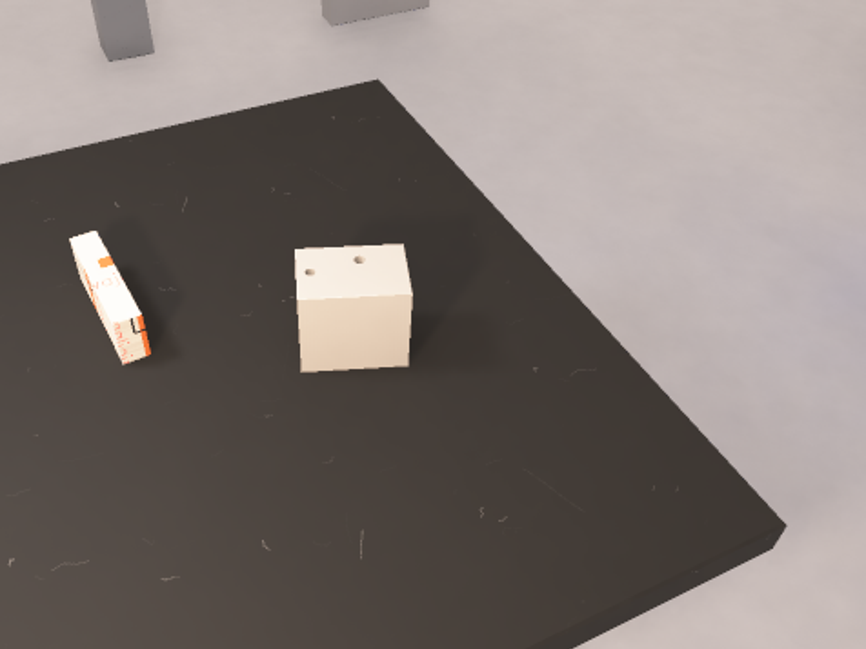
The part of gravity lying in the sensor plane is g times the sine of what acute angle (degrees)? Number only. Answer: 45
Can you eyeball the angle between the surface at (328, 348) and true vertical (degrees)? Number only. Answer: 0
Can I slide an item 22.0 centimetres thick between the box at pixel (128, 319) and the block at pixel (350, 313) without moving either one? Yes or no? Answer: No.
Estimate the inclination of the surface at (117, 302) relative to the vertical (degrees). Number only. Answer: 89
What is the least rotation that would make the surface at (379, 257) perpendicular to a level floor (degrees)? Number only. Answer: 90
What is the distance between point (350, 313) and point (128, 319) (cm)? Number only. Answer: 14.5
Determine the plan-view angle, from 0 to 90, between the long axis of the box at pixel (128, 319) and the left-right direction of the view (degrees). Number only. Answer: 58
